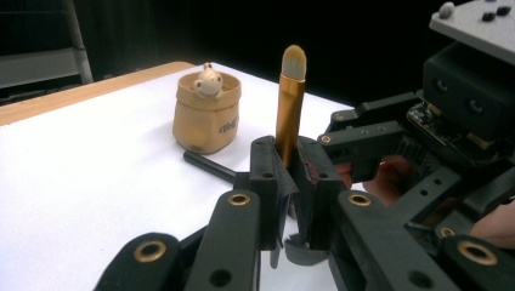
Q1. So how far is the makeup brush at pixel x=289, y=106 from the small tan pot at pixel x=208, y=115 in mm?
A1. Just about 207 mm.

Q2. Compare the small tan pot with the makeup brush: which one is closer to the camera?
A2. The closer one is the makeup brush.

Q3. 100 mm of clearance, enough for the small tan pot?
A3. yes

